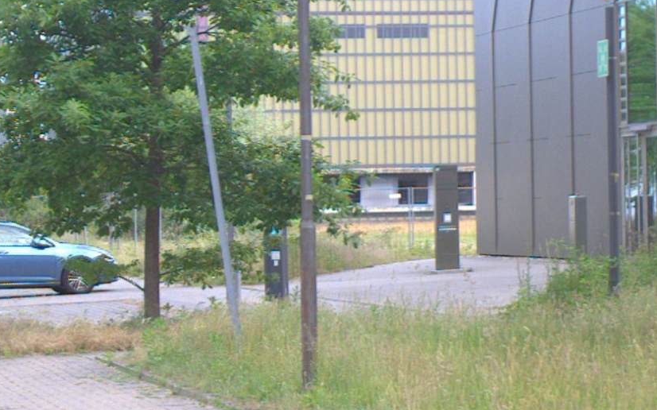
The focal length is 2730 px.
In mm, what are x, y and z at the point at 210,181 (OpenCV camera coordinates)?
(-1249, -244, 28852)

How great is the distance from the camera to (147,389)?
22.1 m

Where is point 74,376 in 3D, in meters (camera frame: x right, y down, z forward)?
(-2.27, 1.52, 24.26)

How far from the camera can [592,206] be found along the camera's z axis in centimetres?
5224

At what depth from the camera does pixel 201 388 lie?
2118cm

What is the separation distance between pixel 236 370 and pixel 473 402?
4.23 metres

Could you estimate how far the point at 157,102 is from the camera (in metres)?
28.5

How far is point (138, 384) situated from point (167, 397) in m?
1.84

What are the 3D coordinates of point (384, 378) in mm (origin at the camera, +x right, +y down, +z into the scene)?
(369, 1137, 17955)

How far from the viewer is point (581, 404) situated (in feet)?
52.9

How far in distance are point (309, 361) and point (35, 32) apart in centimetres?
902

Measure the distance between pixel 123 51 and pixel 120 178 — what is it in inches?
79.2

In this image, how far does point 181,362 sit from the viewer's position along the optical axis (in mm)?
23164

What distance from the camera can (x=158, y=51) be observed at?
2913 centimetres

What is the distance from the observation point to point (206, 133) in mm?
27864

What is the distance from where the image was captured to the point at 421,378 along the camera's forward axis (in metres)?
17.7
